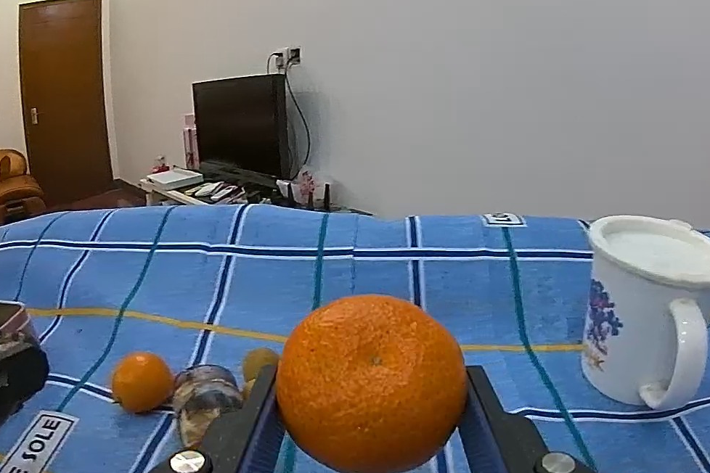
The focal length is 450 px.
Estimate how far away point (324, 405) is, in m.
0.093
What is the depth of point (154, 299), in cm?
32.7
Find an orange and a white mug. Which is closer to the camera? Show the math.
Orange: pixel (369, 385), depth ≈ 9.3 cm
White mug: pixel (660, 277), depth ≈ 19.4 cm
Depths: 9.3 < 19.4
Answer: orange
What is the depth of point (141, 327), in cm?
30.1
